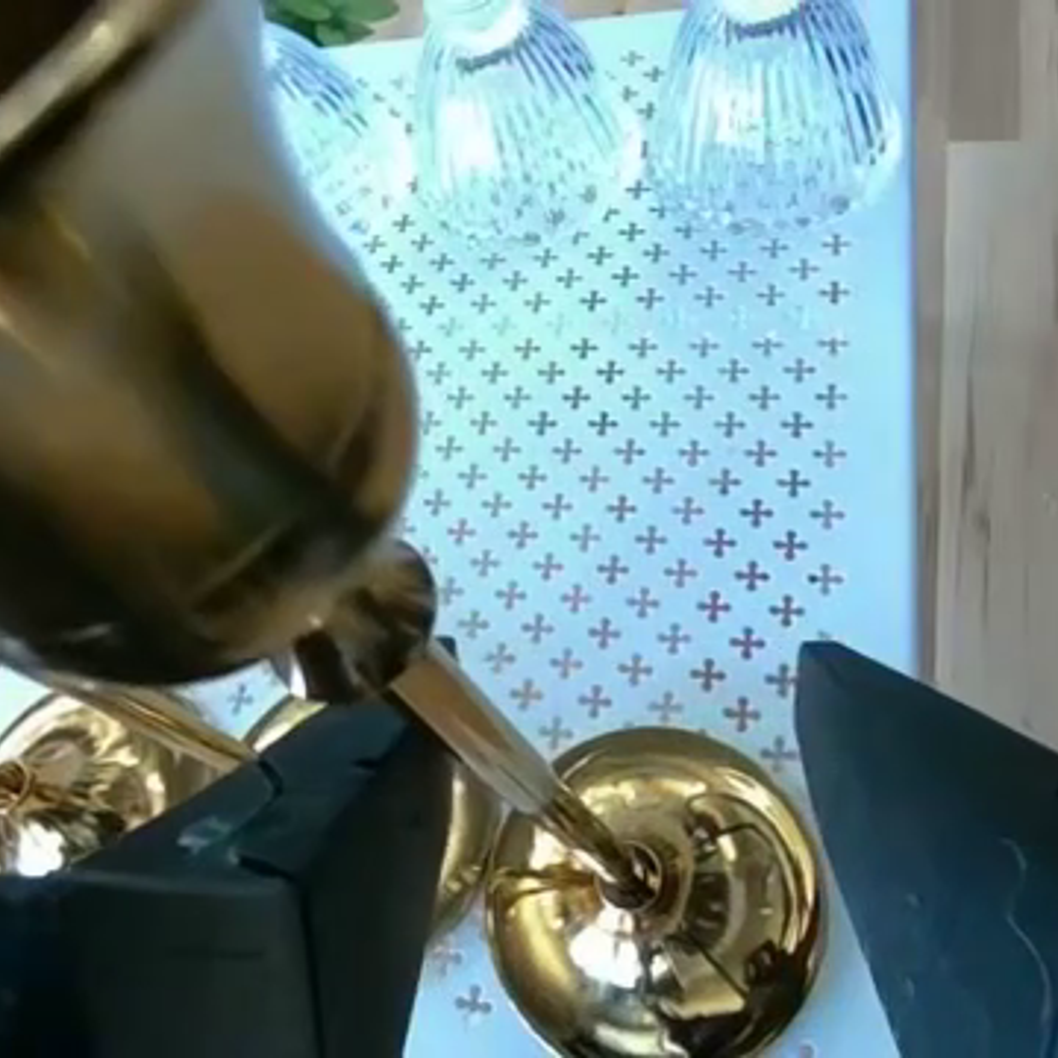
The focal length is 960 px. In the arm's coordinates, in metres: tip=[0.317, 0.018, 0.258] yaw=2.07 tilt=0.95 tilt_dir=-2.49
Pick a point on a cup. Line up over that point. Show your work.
Cup: pixel (13, 351)
Spot straight below the gripper: (702, 900)
Error right in the image ≈ -0.019 m
Error up in the image ≈ -0.014 m (as if seen from straight overhead; perspective puts the point's pixel above the landing spot)
Image right, in the arm's axes = (cos(yaw), sin(yaw)) = (cos(2.07), sin(2.07)) = (-0.479, 0.878)
Image up, in the arm's axes = (-sin(yaw), cos(yaw)) = (-0.878, -0.479)
Move = error right · image right + error up · image up = -0.019 · (-0.479, 0.878) + (-0.014) · (-0.878, -0.479) = (0.021, -0.010) m
New position = tip + move = (0.317, 0.018) + (0.021, -0.010) = (0.338, 0.008) m
Distance to move = √(0.021² + (-0.010)²) = 0.023 m
Lined up to begin with (within 0.02 m)? 0.023 ≥ 0.02, so no
